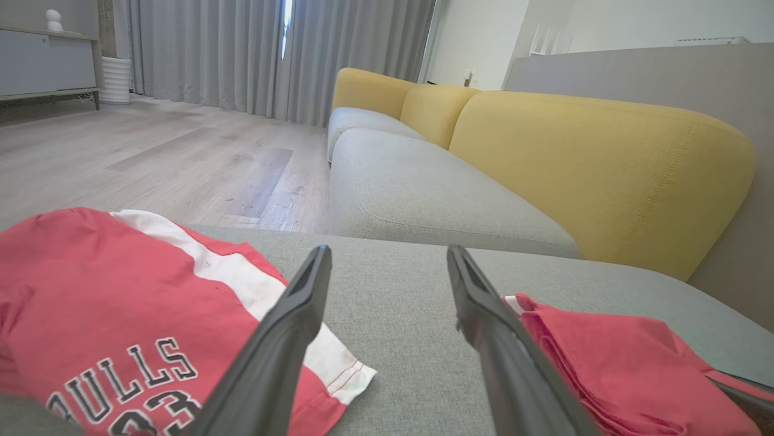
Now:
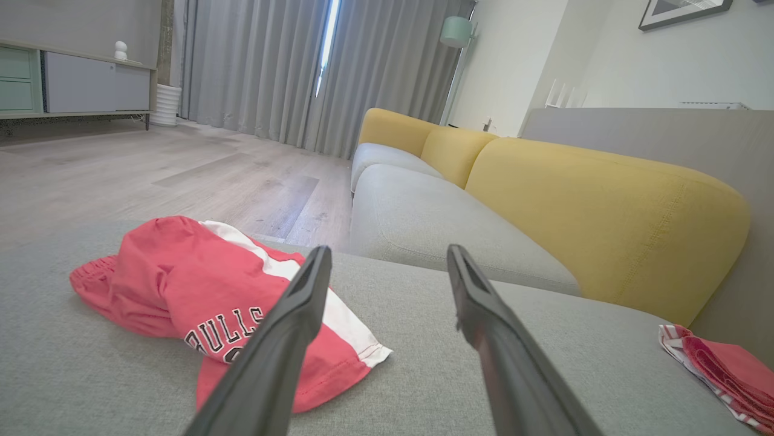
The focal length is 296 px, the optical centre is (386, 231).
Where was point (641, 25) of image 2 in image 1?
out of view
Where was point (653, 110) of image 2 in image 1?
[648, 50]
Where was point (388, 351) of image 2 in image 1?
[371, 373]
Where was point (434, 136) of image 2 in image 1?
[413, 95]
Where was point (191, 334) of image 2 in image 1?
[54, 399]
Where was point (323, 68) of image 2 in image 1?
[286, 26]
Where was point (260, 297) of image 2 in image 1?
[173, 322]
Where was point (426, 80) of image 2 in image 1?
[400, 34]
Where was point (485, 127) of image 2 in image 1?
[466, 82]
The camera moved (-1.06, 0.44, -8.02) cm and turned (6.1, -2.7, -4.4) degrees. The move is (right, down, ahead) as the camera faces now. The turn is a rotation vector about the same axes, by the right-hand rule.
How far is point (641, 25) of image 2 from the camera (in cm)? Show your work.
Match in image 1: out of view, so can't triangulate
Depth ≈ 136.6 cm
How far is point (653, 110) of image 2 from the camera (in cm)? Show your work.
Match in image 1: (648, 50)
Lens distortion: too large to triangulate
Depth ≈ 102.9 cm
